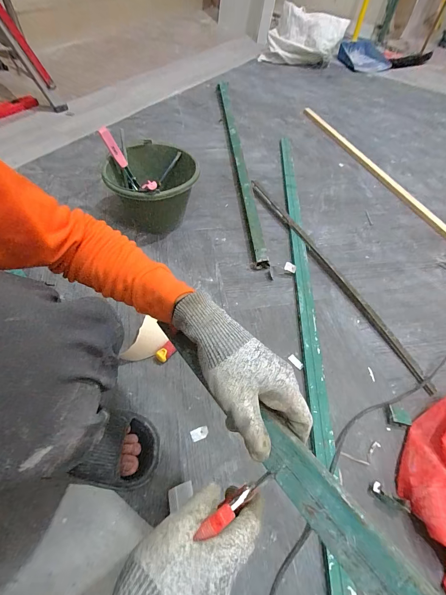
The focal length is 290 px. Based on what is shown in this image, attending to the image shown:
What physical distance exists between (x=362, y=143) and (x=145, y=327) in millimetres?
1296

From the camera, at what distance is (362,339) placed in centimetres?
70.1

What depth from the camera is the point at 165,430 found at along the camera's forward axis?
55.7 cm

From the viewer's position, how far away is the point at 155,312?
0.361m

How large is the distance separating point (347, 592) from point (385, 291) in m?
0.635

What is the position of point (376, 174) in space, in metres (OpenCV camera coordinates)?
(0.588, -0.473, 1.116)

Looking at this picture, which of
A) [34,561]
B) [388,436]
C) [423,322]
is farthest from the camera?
[423,322]

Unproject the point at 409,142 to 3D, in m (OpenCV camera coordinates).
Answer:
(0.847, -0.702, 1.319)

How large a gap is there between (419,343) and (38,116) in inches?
64.77

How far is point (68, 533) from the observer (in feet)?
1.518

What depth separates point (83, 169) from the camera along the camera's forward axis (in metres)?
1.040

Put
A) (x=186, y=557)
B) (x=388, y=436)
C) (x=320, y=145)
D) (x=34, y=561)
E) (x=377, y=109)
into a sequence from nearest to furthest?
1. (x=186, y=557)
2. (x=34, y=561)
3. (x=388, y=436)
4. (x=320, y=145)
5. (x=377, y=109)

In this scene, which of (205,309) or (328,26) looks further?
(328,26)

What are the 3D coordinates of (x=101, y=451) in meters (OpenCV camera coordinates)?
(-0.198, 0.252, 0.474)

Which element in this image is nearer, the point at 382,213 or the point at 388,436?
the point at 388,436

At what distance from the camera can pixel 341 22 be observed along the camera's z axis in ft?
5.171

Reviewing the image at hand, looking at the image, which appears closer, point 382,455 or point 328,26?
point 382,455

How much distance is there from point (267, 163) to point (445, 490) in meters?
1.094

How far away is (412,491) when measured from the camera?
487 mm

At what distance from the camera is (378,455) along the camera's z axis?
0.549 m

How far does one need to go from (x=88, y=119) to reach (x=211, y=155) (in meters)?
0.594

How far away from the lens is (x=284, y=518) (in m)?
0.487

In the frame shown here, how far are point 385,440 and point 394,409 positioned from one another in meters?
0.064
